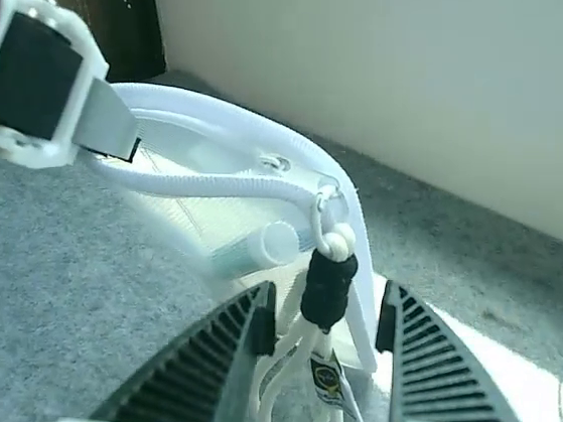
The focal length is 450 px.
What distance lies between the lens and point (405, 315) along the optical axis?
0.358 feet

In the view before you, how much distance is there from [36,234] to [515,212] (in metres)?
0.447

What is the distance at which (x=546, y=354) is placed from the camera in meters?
0.320

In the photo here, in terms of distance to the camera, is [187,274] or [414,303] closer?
[414,303]

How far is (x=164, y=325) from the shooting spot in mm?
342

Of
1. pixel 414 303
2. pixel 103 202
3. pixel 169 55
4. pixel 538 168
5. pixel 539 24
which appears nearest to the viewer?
pixel 414 303

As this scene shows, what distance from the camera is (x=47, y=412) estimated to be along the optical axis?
29.2cm

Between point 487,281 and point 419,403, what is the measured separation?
328mm

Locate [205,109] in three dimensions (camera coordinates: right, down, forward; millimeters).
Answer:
(-30, -41, 183)

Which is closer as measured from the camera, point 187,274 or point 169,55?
point 187,274

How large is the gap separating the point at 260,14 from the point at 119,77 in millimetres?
257

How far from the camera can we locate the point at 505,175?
0.422m

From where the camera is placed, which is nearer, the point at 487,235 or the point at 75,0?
the point at 487,235

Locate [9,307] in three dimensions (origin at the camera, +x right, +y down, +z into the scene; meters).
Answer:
(-0.204, 0.073, 0.357)

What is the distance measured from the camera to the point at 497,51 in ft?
1.221

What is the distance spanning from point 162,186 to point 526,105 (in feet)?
1.130

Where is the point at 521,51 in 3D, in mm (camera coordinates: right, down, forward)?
(195, -130, 360)

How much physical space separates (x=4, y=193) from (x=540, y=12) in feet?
1.651

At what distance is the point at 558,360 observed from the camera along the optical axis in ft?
1.037

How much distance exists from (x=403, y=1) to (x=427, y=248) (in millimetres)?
224

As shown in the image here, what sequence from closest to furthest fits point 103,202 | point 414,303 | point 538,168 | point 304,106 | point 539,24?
1. point 414,303
2. point 539,24
3. point 538,168
4. point 103,202
5. point 304,106

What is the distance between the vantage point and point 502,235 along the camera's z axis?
1.369ft

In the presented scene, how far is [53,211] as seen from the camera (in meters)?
0.443
